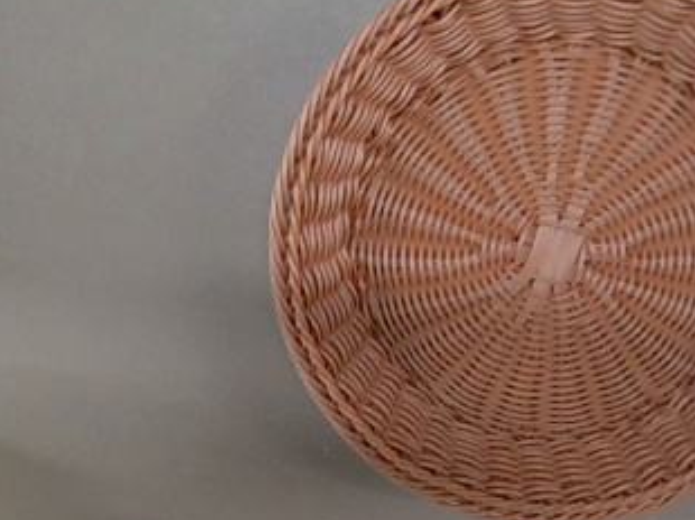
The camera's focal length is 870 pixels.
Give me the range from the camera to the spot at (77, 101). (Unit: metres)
0.517 metres

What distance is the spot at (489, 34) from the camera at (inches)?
17.9 inches

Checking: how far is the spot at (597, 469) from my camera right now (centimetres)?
46.6 centimetres

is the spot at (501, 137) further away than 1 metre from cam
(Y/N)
N

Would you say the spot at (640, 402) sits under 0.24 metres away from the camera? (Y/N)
N

